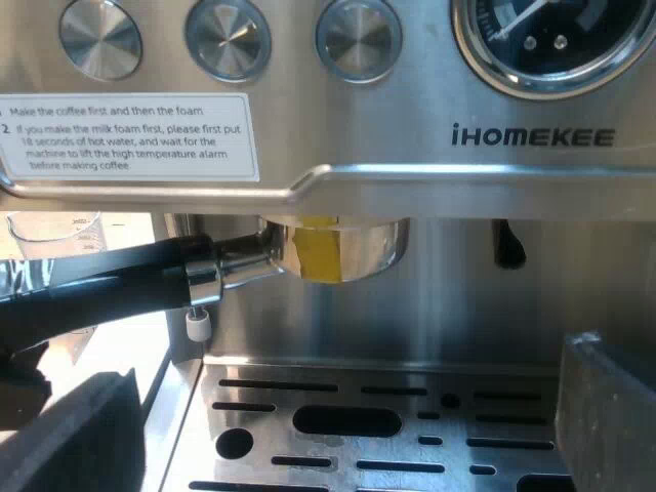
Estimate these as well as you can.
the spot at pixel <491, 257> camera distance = 312 millimetres
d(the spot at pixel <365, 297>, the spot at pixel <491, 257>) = 69 millimetres
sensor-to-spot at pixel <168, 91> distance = 154 millimetres
